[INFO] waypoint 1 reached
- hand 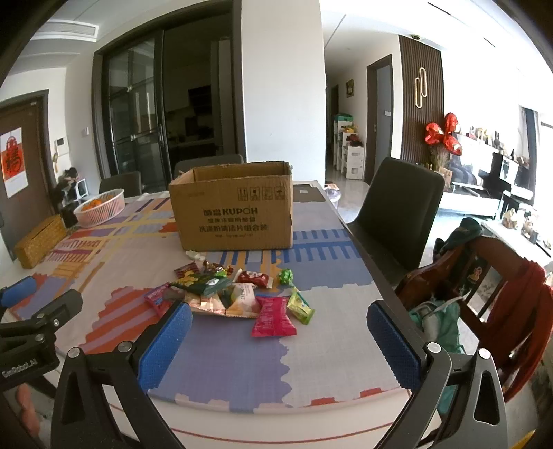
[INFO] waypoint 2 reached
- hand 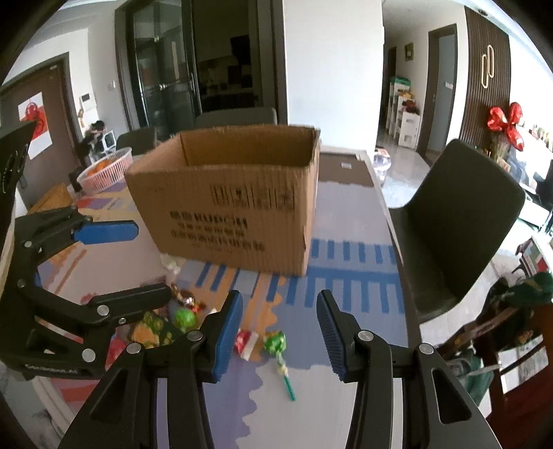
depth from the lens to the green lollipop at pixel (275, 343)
18.6 centimeters
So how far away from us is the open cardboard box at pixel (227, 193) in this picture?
19.3 centimeters
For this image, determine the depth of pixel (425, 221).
59.5 centimeters
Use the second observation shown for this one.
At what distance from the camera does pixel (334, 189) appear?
42.5 centimeters
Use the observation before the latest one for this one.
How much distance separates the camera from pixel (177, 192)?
35.2 centimeters
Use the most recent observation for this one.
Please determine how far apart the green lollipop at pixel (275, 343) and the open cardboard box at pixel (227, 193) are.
15.0 centimeters
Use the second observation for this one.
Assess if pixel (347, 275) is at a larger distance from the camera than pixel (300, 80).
nope
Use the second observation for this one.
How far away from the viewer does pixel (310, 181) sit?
18.4 centimeters
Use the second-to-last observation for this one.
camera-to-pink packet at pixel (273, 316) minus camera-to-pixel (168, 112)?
-126.9 centimeters
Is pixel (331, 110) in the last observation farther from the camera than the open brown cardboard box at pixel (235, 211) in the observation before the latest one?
yep
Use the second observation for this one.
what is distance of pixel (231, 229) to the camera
22.7 centimeters
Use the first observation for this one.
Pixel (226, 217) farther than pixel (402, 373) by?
32.0 centimeters
